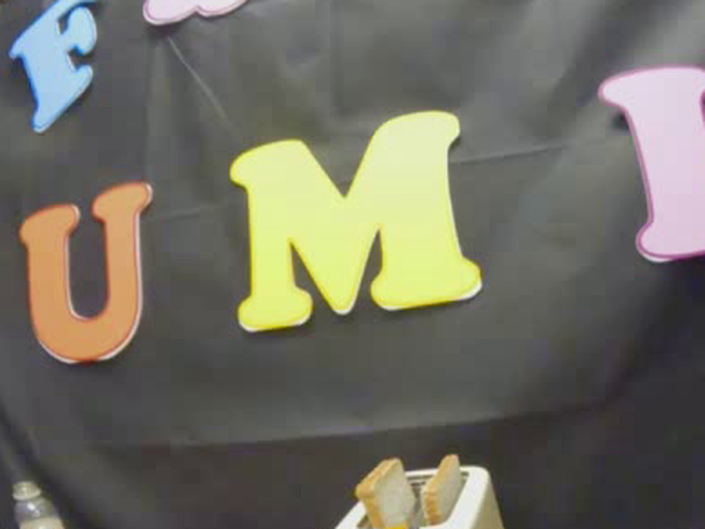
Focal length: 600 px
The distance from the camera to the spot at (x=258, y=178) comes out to 899 mm.
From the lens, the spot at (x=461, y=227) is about 801 mm away.
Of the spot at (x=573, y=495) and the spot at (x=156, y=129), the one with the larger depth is the spot at (x=156, y=129).
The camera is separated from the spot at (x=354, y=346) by 823 mm.
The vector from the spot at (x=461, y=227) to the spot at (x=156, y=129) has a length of 555 mm.
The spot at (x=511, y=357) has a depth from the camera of 742 mm.
